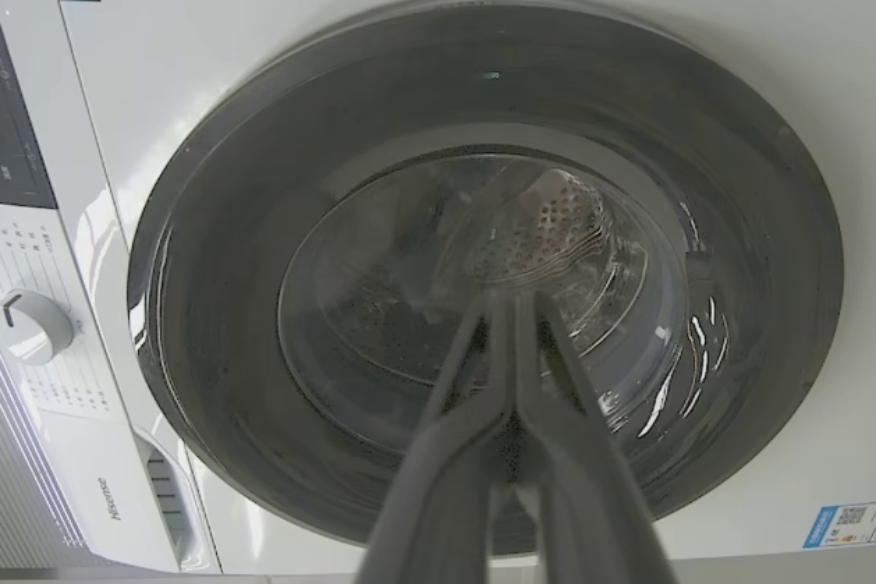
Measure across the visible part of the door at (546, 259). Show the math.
Real size ≈ 45.6 cm
Edges: (125, 297), (838, 234)
Apparent size = √((838 - 125)² + (297 - 234)²) = 716 px
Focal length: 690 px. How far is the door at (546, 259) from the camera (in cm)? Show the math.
Distance = focal length × real size / apparent size = 690 × 45.6 / 716 = 43.9 cm
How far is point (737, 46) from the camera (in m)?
0.41
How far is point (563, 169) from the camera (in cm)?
43.6
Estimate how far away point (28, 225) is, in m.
0.46
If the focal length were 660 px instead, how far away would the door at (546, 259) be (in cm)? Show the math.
Distance = focal length × real size / apparent size = 660 × 45.6 / 716 = 42.0 cm
